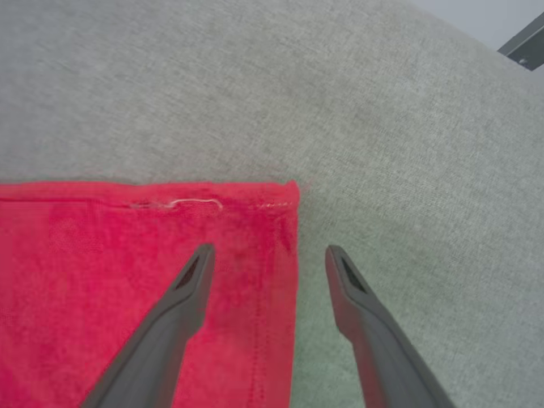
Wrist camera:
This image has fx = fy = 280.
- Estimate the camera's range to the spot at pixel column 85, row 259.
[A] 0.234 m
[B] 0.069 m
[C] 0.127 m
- [C] 0.127 m
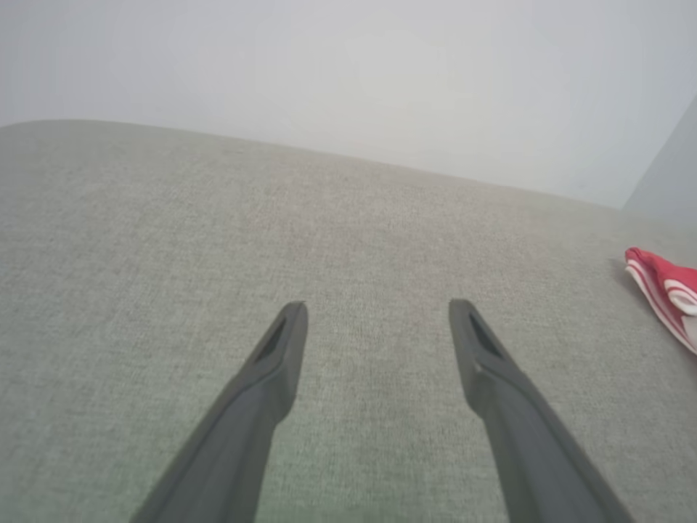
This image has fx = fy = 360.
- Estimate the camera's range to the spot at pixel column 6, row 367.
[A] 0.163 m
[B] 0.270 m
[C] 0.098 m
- [A] 0.163 m
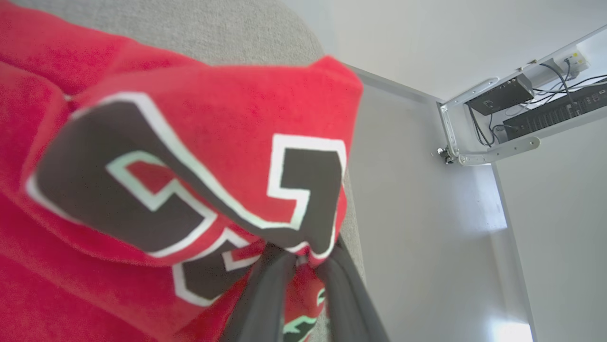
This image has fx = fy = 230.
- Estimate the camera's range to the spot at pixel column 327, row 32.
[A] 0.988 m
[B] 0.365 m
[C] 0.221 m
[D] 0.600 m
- [D] 0.600 m
